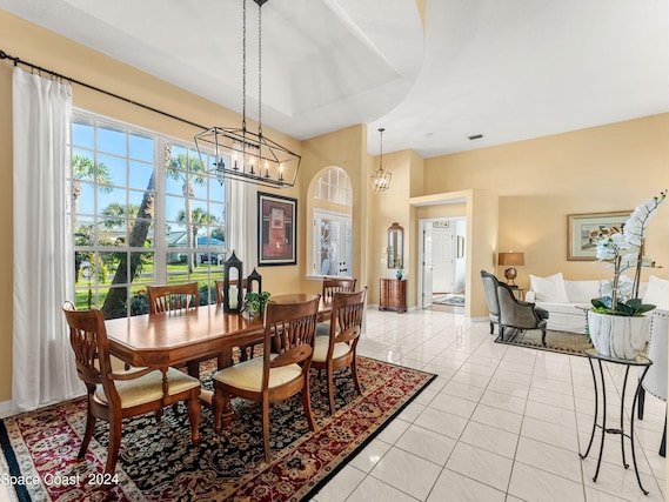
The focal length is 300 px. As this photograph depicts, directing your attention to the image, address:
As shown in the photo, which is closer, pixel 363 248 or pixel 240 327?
pixel 240 327

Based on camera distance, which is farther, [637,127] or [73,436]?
[637,127]

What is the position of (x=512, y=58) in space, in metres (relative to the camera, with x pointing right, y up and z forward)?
(2.11, 2.29, 3.61)

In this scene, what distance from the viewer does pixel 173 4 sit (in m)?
2.76

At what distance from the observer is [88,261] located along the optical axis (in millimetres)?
2907

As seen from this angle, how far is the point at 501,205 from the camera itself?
21.3 feet

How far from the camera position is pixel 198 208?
3.77 m

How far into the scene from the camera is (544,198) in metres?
6.06

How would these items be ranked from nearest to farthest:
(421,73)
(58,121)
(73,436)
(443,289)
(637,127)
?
1. (73,436)
2. (58,121)
3. (421,73)
4. (637,127)
5. (443,289)

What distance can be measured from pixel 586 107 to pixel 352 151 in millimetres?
3864

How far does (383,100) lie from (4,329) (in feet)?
14.5

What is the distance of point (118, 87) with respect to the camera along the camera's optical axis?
298cm

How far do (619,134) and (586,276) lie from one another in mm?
2603

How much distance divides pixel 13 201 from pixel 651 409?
562 cm

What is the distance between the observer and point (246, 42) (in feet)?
10.7

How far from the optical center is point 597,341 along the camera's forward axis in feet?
5.64

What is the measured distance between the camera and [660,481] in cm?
177

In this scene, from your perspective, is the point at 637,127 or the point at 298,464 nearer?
the point at 298,464

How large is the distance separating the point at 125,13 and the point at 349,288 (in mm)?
3377

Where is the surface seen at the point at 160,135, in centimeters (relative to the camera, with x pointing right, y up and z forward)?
(-197, 130, 335)

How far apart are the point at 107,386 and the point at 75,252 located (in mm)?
1862

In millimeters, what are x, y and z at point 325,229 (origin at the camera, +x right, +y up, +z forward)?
(-210, 458, 6521)

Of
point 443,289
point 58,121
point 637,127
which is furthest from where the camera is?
point 443,289
